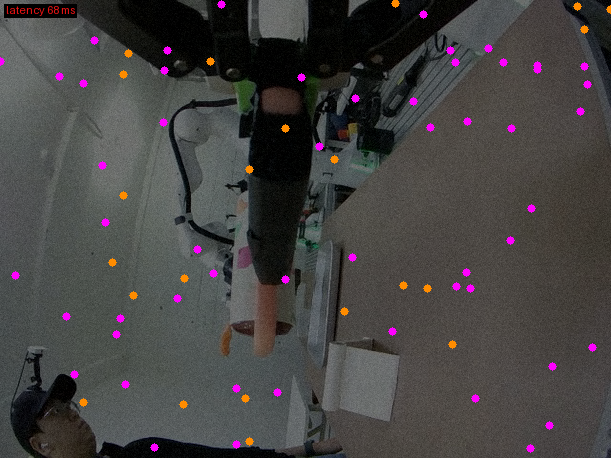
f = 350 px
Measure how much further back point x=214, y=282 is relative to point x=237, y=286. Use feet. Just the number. 12.0
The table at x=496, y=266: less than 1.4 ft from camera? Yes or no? Yes
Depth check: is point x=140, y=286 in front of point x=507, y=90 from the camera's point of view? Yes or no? No
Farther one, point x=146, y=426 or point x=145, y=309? point x=145, y=309
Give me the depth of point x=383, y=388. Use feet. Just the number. 1.5
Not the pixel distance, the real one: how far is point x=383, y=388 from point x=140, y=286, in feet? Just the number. 12.6
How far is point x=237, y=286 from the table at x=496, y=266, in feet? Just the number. 0.7
